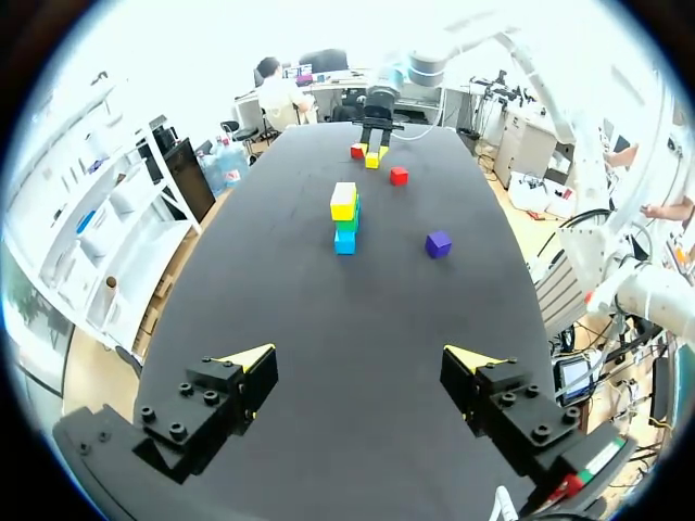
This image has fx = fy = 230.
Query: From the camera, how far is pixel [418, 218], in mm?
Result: I'd estimate 429 mm.
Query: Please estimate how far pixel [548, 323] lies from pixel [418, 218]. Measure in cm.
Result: Around 57.5 cm, point to point.
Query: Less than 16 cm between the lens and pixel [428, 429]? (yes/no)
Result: no
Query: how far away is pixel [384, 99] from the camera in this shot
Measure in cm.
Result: I'd say 45.2 cm.
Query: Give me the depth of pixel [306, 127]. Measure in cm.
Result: 79.1 cm from the camera.
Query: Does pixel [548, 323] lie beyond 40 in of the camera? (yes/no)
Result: no
